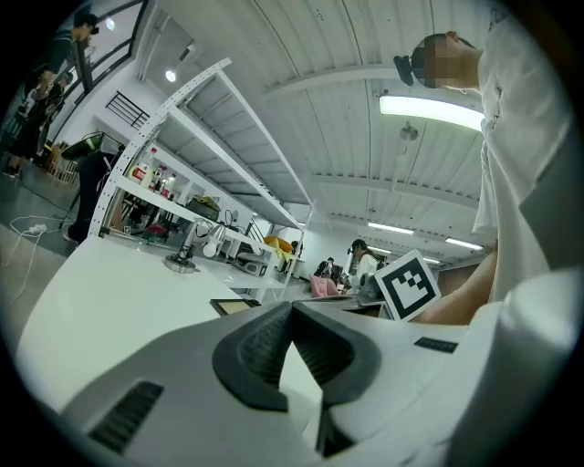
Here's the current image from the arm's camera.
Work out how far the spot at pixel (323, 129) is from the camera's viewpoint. About 165 centimeters.
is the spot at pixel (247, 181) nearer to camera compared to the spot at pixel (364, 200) Yes.
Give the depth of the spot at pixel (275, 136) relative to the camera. About 198 centimeters.
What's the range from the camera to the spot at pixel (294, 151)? About 225 centimeters.
